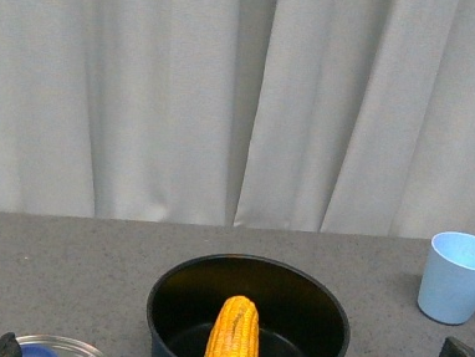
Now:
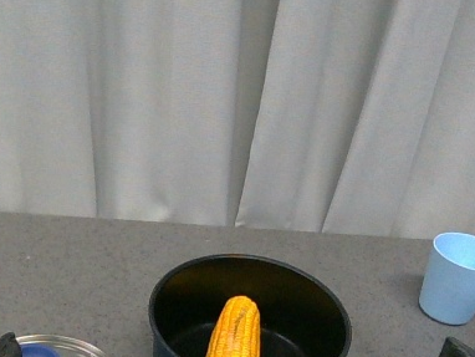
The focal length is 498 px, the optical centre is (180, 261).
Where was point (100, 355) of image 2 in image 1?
[98, 355]
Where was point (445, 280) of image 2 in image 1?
[444, 279]
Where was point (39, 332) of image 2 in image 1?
[37, 333]
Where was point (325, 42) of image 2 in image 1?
[323, 42]
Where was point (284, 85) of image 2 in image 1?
[282, 84]
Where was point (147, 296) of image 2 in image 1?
[145, 296]
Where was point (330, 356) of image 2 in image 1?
[328, 356]
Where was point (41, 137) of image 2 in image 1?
[39, 137]
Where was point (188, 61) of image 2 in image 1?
[186, 61]
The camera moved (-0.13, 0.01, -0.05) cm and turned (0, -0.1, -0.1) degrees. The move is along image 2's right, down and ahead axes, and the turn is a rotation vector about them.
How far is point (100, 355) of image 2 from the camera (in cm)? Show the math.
In image 1: (98, 355)
Lens distortion: small
With the camera's turn undone = (98, 355) rotated by (0, 0.1, 0.1) degrees = (99, 355)
Parallax in x = 99 - 100 = -1 px, too small to triangulate
Estimated depth ≈ 48.0 cm
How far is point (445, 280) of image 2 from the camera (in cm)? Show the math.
In image 1: (444, 279)
Lens distortion: small
With the camera's turn undone = (444, 279) rotated by (0, 0.1, 0.1) degrees = (445, 279)
Parallax in y = 279 - 280 = -1 px, too small to triangulate
Estimated depth ≈ 53.3 cm
